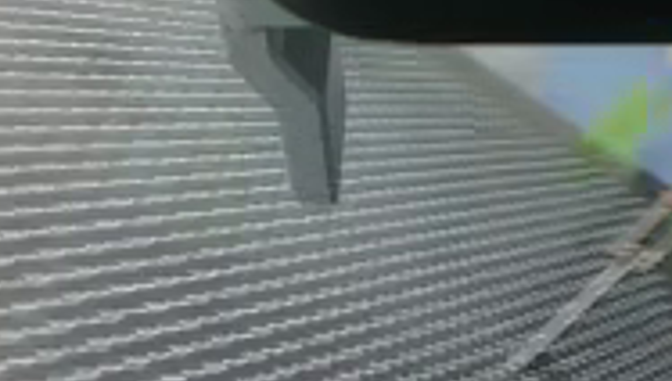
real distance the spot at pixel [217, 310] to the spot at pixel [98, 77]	7.0 in
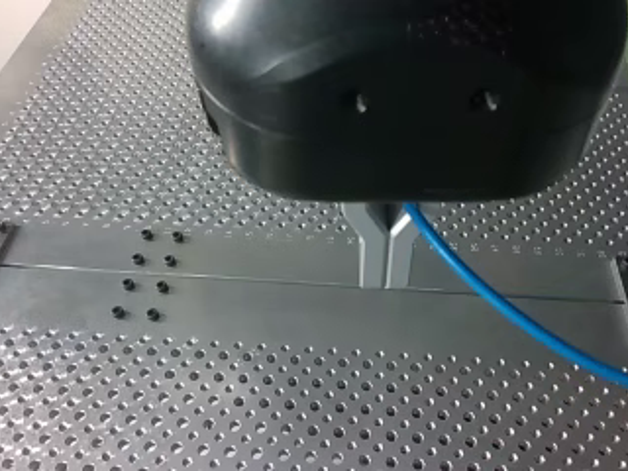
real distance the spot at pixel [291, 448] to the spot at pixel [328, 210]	9.9 in
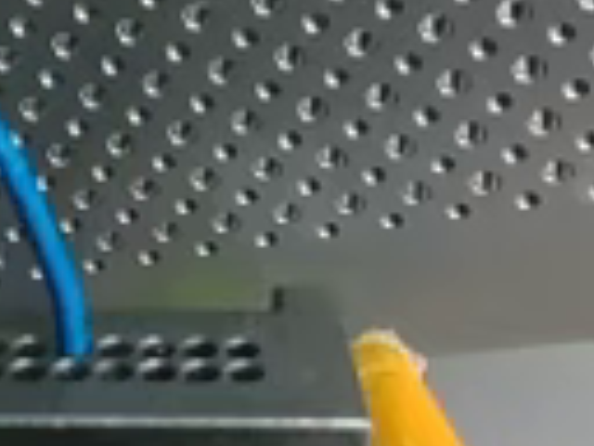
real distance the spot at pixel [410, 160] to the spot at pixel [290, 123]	1.4 in
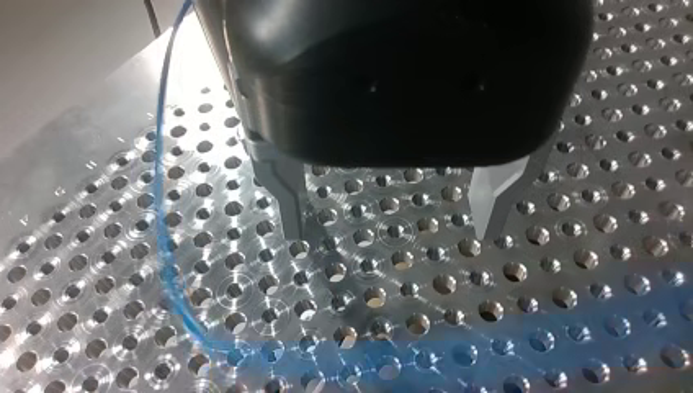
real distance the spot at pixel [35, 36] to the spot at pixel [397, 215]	11.3 in
